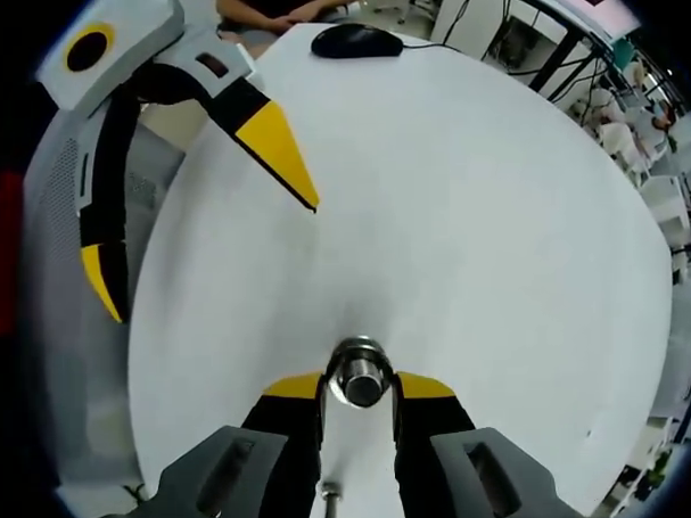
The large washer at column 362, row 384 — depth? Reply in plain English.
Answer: The depth of the large washer at column 362, row 384 is 9.4 cm.
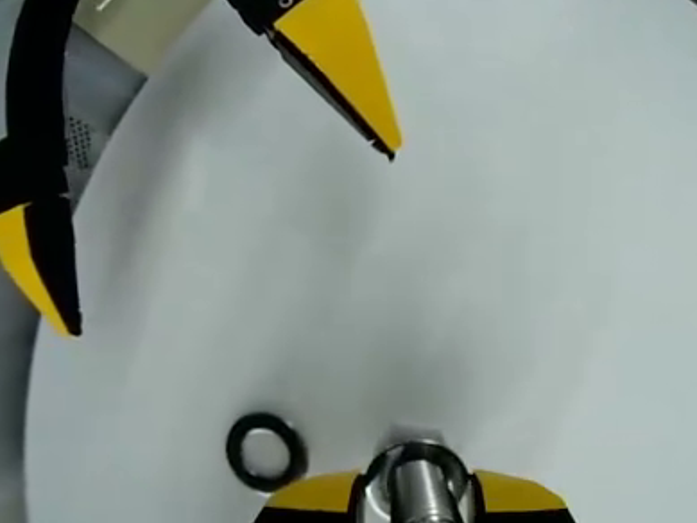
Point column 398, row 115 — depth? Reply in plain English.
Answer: The depth of point column 398, row 115 is 16.2 cm.
